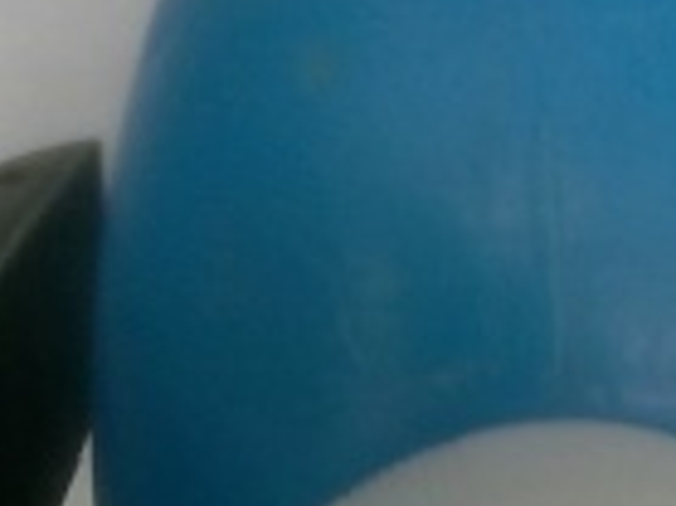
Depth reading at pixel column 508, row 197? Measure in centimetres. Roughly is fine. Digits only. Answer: 7
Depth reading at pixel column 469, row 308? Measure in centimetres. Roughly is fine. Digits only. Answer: 7
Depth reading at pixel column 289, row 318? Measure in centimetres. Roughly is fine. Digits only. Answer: 7
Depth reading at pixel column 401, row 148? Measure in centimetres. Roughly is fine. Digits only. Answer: 7
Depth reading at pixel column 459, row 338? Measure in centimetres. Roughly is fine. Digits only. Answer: 7
